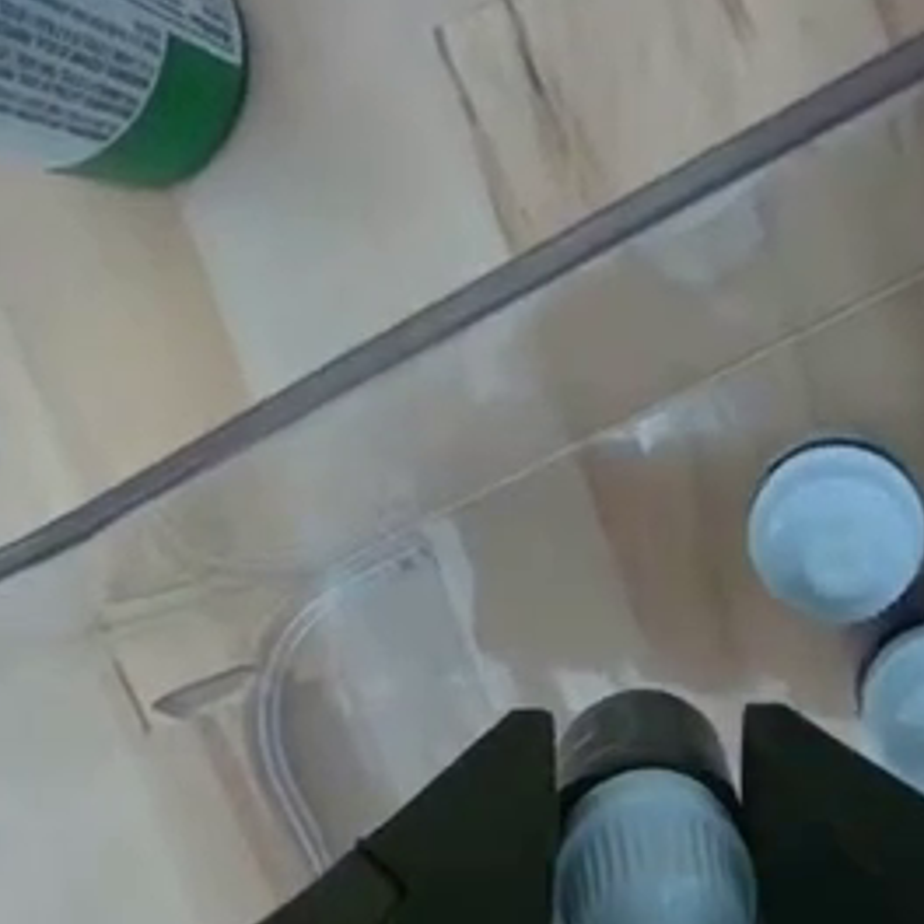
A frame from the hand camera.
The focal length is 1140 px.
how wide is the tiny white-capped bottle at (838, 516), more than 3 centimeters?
No.
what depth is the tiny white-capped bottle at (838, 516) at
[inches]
4.3 inches.
